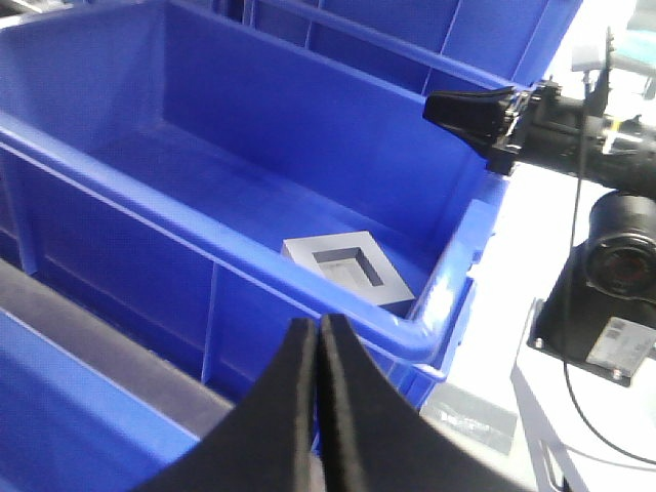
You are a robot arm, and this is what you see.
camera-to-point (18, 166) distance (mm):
383
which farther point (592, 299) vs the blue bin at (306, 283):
point (592, 299)
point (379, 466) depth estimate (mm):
63
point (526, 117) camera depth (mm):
416
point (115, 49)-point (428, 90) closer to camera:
point (115, 49)
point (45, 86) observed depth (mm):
529
